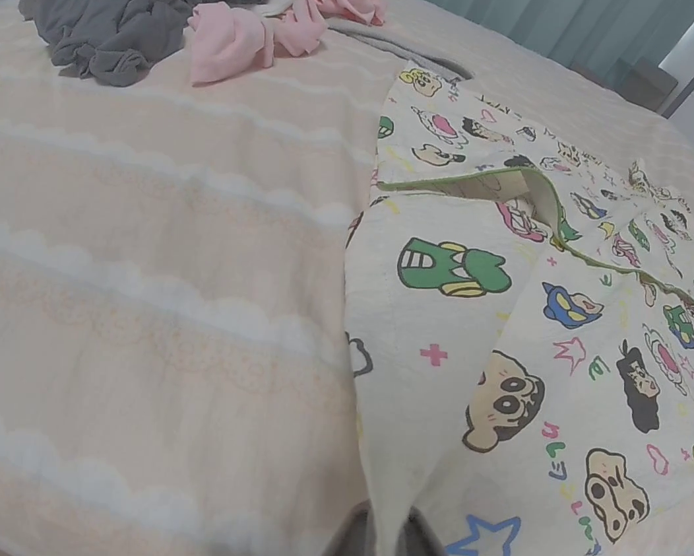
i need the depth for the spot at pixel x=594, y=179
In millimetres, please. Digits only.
354
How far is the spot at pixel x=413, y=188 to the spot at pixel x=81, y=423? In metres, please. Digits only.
0.199
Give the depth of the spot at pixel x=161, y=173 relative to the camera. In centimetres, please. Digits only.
17.9
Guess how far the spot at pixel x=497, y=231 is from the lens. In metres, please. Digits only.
0.167
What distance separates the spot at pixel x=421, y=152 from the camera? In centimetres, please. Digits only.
23.9
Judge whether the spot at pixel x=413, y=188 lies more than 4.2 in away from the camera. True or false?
true
